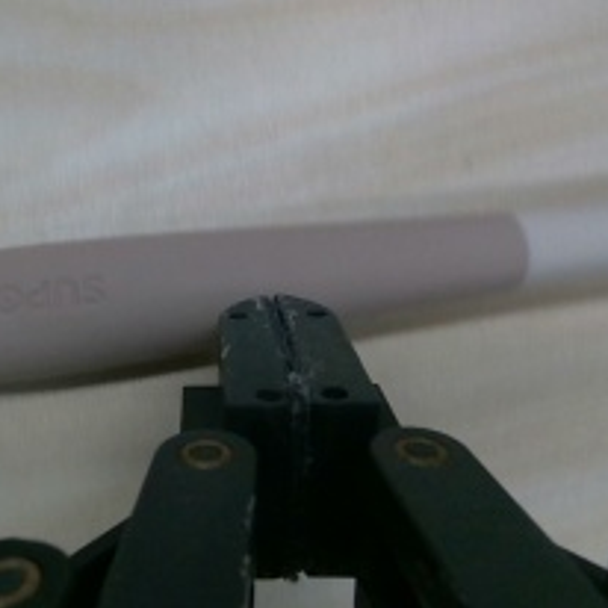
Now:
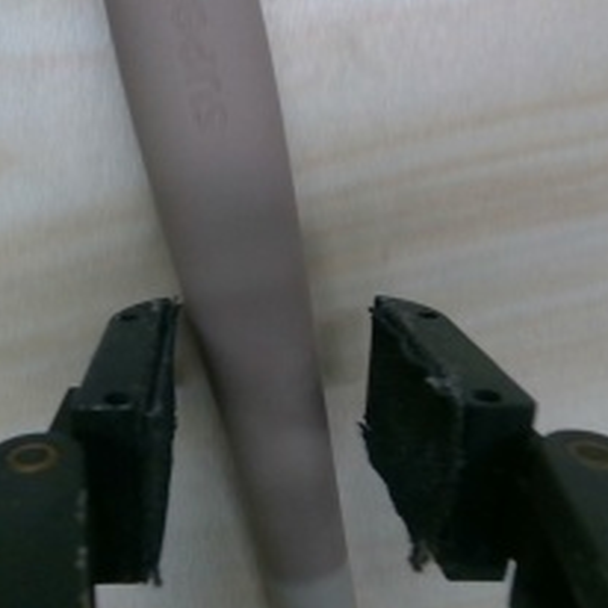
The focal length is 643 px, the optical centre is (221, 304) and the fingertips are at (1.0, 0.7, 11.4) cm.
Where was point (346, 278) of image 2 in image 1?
[435, 184]
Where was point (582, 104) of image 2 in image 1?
out of view
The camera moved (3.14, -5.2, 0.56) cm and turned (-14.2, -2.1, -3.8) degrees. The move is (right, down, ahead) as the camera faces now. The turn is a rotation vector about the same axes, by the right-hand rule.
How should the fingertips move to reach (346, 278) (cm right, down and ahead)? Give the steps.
In image 1: (435, 184)
Lens distortion: small
Without the rotation = (435, 184) rotated by (14.2, 2.1, 3.8) degrees = (494, 22)
Disparity in y = 22 − 278 = -256 px
Pixels from centre = 22 − 304 = -282 px
Depth = (focal length × move down − pixels from centre × move ahead) / disparity = (643 × (-5.2) − (-282) × 0.56) / (-256) = (-3343.6 − (-157.92)) / (-256) = -3185.68 / (-256) = 12.4 cm
Right of the camera = (x − centre x) × depth / focal length = (346 − 221) × 12.4 / 643 = 2.4 cm
Down from the camera = (y − centre y) × depth / focal length = (278 − 304) × 12.4 / 643 = -0.5 cm
Offset = (right, down, depth) − fingertips = (2.4, -0.5, 12.4) − (1.0, 0.7, 11.4) = (1.4, -1.2, 1.0) cm
If I closed now, would that point be between the fingertips? maybe
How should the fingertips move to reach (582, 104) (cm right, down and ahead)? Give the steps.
In image 1: out of view, so can't triangulate
Depth ≈ 11.9 cm
Right of the camera = (x − centre x) × depth / focal length = (582 − 221) × 11.9 / 643 = 6.7 cm
Down from the camera = (y − centre y) × depth / focal length = (104 − 304) × 11.9 / 643 = -3.7 cm
Offset = (right, down, depth) − fingertips = (6.7, -3.7, 11.9) − (1.0, 0.7, 11.4) = (5.7, -4.4, 0.5) cm
If I closed now, would that point be between the fingertips? no
